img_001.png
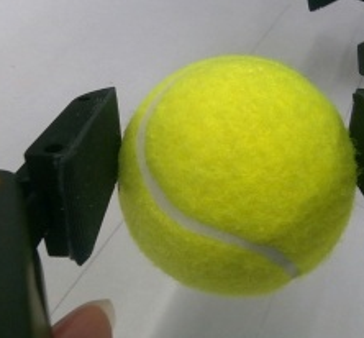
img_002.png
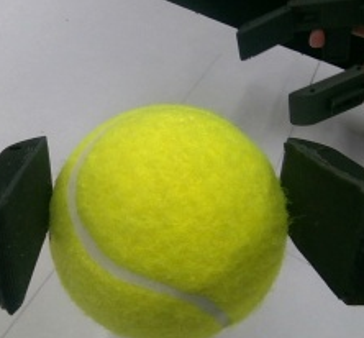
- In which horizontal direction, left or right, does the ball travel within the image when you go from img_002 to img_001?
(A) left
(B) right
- B
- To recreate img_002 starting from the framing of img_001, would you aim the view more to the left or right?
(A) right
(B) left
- A
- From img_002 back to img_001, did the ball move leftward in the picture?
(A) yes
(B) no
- B
